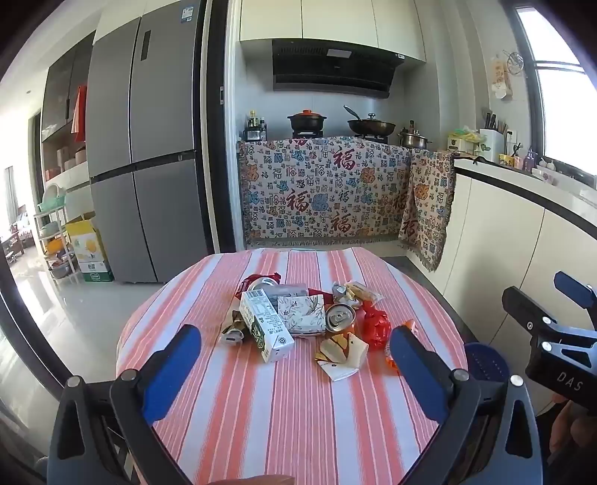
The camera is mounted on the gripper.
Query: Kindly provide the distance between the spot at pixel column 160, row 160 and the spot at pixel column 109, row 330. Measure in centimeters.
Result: Estimated: 106.3 cm.
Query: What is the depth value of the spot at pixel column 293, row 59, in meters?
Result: Maybe 1.149 m.
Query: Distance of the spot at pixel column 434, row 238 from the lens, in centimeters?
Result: Approximately 103.2 cm.
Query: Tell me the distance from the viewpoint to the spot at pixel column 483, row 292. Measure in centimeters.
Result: Close to 71.1 cm.
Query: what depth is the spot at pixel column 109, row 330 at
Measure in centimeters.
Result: Its depth is about 101.1 cm.
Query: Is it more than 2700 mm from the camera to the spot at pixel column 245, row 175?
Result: no
